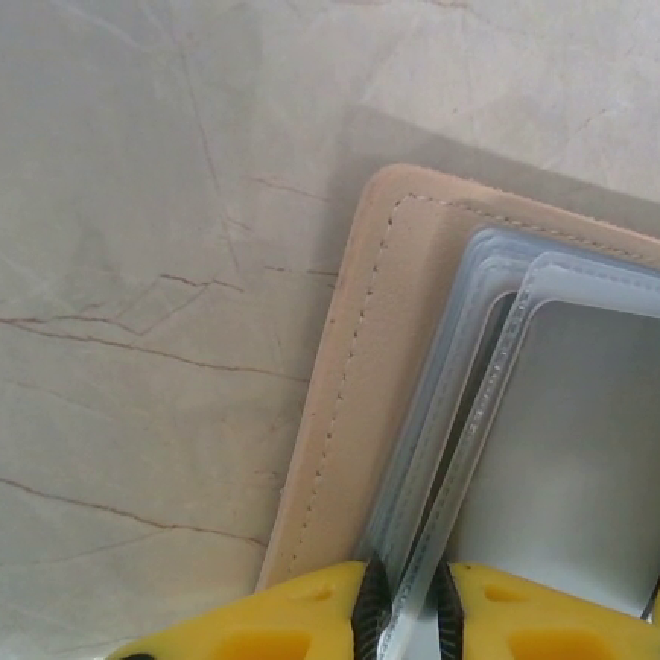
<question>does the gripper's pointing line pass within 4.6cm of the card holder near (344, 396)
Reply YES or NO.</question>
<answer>YES.</answer>
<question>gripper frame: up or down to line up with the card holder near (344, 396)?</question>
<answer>Up.</answer>
